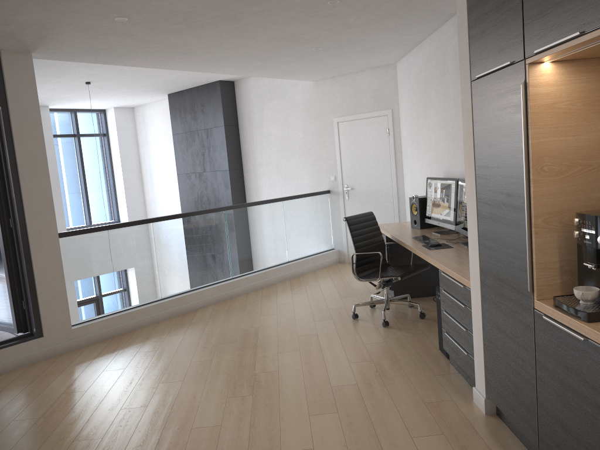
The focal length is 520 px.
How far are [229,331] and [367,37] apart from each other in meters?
3.16

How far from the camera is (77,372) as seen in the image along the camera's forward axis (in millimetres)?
4266

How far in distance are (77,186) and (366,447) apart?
9.41 meters

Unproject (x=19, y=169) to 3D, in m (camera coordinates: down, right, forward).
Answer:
(-0.48, -2.42, 4.49)

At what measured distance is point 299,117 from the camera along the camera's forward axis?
26.0 ft

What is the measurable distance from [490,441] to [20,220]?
4.05 meters

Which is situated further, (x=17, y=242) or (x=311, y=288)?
(x=311, y=288)

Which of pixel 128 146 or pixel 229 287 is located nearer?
pixel 229 287

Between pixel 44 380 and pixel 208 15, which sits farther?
pixel 44 380

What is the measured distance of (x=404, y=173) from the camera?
6810mm

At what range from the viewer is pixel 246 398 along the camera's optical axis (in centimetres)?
351

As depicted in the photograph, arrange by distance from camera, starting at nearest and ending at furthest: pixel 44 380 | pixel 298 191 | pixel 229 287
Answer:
pixel 44 380, pixel 229 287, pixel 298 191

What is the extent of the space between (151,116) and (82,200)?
2.22 m

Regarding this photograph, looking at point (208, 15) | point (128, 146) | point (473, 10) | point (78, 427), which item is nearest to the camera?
point (473, 10)

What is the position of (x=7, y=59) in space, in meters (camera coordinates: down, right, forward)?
(-1.40, -2.48, 4.40)

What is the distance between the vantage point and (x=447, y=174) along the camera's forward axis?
5133 millimetres

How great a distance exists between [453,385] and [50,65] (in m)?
5.88

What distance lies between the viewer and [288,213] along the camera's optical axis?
7.12 metres

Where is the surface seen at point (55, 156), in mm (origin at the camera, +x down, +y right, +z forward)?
(-1286, -4610, 9791)

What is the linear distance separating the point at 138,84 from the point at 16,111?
4.03 meters

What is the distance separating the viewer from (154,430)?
10.5ft

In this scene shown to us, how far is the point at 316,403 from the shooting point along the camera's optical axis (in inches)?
132

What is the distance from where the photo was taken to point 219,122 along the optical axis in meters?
8.70
